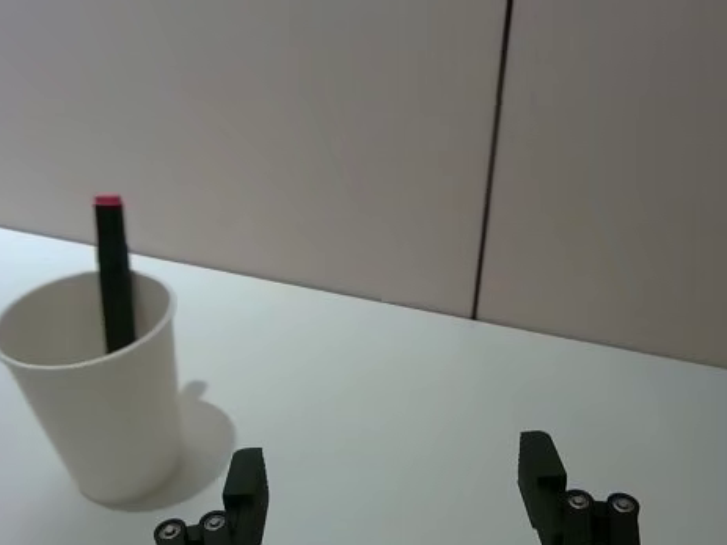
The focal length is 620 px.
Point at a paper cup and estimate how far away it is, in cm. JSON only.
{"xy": [107, 413], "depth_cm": 30.8}
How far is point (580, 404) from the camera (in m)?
0.424
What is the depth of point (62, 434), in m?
0.317
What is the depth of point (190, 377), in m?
0.445
